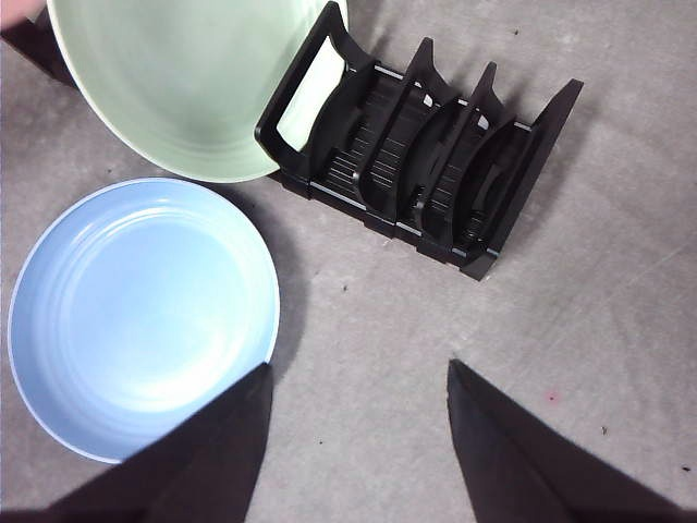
Query: How far apart are the green plate @ (174, 77) and point (307, 474) in real space, point to point?
a: 17.4 in b: 10.9 in c: 6.8 in
Result: b
Query: Verify: the green plate @ (174, 77) has smaller depth from the camera than the blue plate @ (137, 311).
a: No b: Yes
Result: b
Query: Give me the depth of point (111, 97).
a: 10.9 in b: 6.2 in
Result: a
Query: Quick one: point (307, 474) or point (85, 490), which is farther out from the camera?
a: point (85, 490) b: point (307, 474)
Result: b
Query: What distance is point (597, 137) from the camera at?
a: 14.3 in b: 28.4 in c: 56.5 in
Result: a
Query: What depth would a depth sensor at the camera report for point (228, 165)?
a: 13.0 in b: 18.8 in
Result: a
